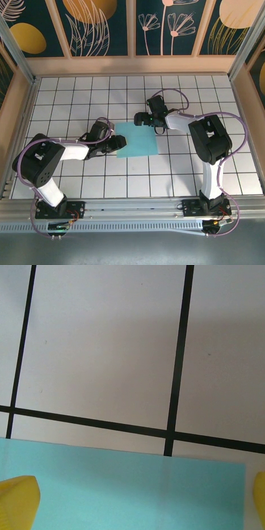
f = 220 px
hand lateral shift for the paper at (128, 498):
left: 8 mm
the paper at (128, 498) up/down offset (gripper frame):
down: 19 mm
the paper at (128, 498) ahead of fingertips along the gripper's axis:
11 mm
